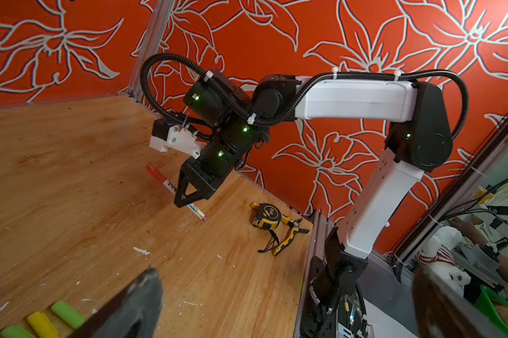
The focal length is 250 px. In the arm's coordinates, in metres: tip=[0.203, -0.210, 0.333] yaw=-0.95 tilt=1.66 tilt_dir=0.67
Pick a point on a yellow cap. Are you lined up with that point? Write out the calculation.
Yellow cap: pixel (38, 320)
Where the gripper would land if lowered vertically: below the image
Error right in the image ≈ -0.151 m
Error up in the image ≈ 0.134 m
Image right, in the arm's axes = (cos(yaw), sin(yaw)) = (cos(-0.95), sin(-0.95)) = (0.582, -0.813)
Image up, in the arm's axes = (-sin(yaw), cos(yaw)) = (0.813, 0.582)
Move = error right × image right + error up × image up = -0.151 × (0.582, -0.813) + 0.134 × (0.813, 0.582) = (0.021, 0.201) m
Target = tip + move = (0.203, -0.210) + (0.021, 0.201) = (0.224, -0.009) m
Length of the move = √(0.021² + 0.201²) = 0.202 m
Lined up (within 0.02 m)? 0.202 ≥ 0.02, so no
